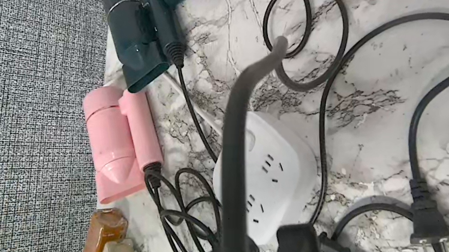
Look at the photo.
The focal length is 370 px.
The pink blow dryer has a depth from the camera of 53.3 cm.
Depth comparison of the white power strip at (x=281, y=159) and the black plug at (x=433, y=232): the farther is the white power strip.
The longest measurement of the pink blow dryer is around 15.7 cm.
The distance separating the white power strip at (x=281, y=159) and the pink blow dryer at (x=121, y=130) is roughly 29.2 cm.
